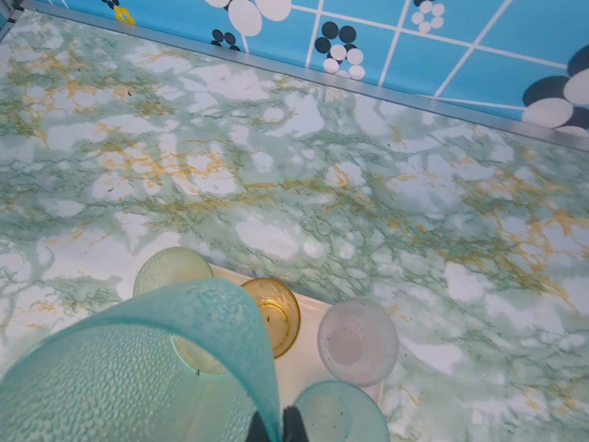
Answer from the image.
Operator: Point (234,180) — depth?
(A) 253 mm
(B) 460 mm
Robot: B
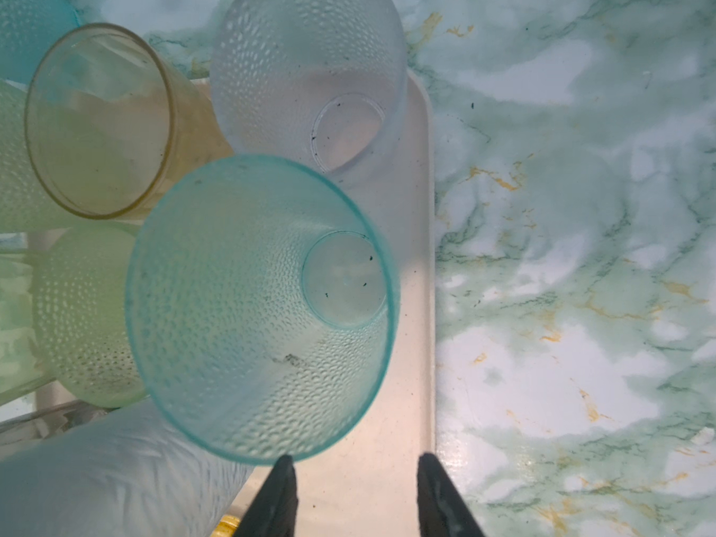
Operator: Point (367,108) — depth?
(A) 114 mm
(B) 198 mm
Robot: B
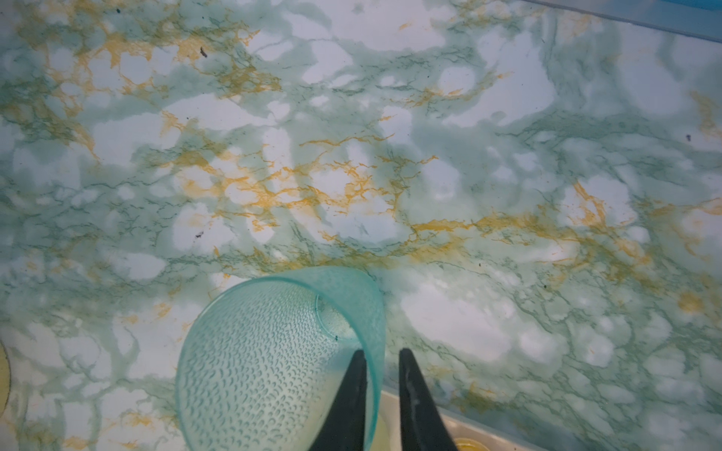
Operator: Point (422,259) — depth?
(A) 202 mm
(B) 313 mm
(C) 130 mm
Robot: A
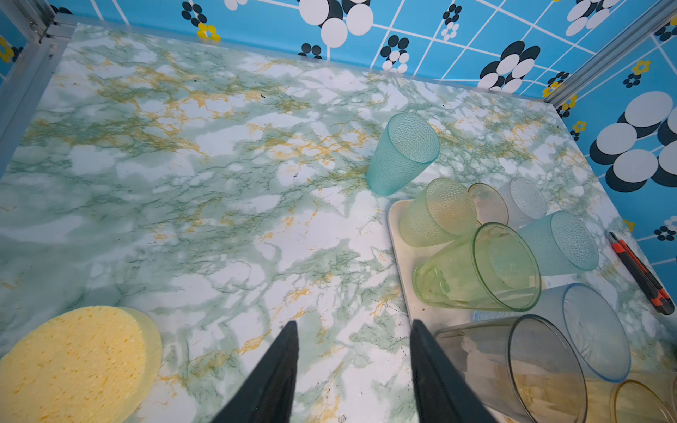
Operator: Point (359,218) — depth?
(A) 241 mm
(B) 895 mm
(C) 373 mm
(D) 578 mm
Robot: C
